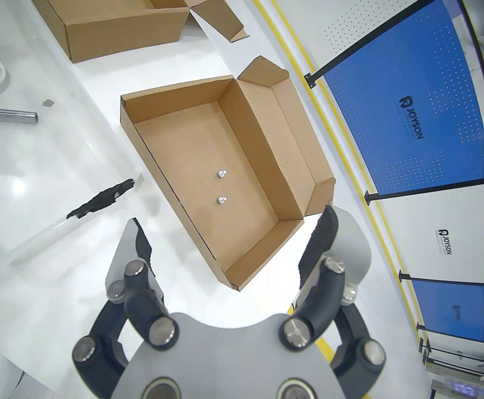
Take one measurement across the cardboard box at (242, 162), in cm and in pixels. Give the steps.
Actual size ≈ 33.2 cm
Opposite edges: (193, 81), (289, 237)
Size in pixels = √((289 - 193)² + (237 - 81)²) = 183 px
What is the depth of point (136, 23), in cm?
26.5
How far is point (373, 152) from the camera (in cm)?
175.8
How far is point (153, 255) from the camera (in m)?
0.288
